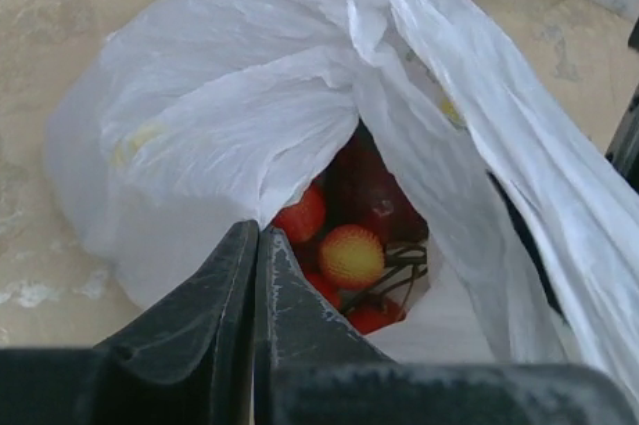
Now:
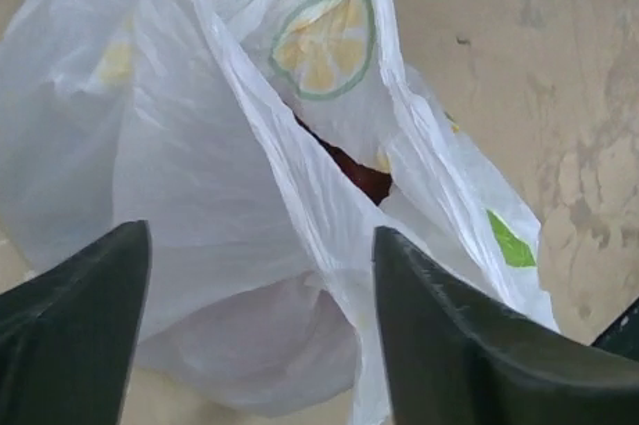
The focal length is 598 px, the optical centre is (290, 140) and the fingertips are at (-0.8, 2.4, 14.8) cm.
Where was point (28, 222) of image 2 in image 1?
[92, 228]
